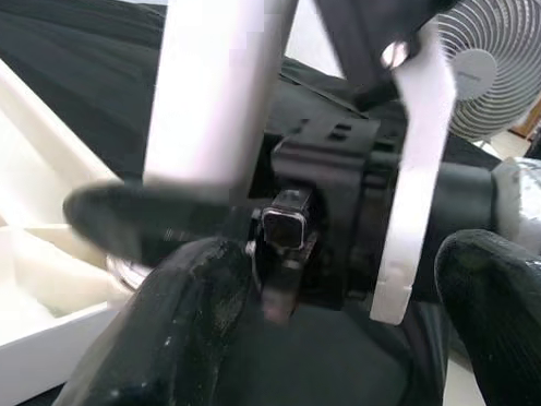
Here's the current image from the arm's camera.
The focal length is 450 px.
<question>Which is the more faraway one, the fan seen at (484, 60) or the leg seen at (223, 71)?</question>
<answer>Farther: the fan</answer>
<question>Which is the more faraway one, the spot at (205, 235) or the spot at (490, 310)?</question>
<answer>Farther: the spot at (205, 235)</answer>
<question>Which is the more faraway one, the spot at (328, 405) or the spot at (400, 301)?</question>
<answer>Farther: the spot at (328, 405)</answer>
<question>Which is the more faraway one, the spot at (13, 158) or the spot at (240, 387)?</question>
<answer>Farther: the spot at (13, 158)</answer>
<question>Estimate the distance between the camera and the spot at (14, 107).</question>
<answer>I'd say 25.3 centimetres.</answer>
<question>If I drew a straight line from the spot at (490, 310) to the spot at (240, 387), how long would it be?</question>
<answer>Approximately 12.6 centimetres.</answer>
